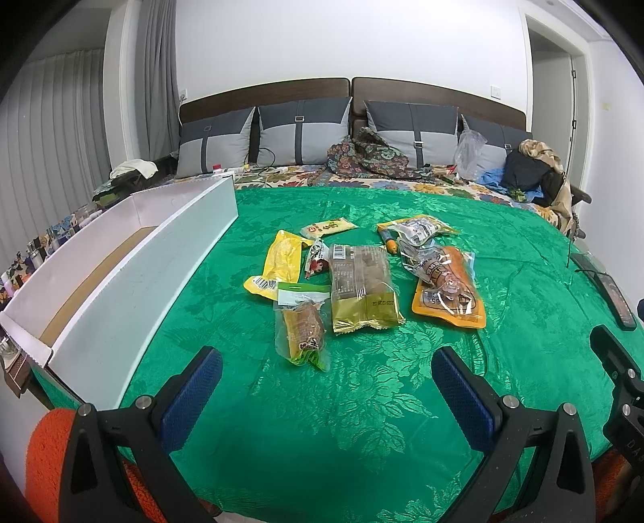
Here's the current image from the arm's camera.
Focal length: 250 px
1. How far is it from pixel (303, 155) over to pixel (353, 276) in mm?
1245 mm
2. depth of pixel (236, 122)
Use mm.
1295 mm
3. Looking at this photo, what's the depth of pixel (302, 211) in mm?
541 mm
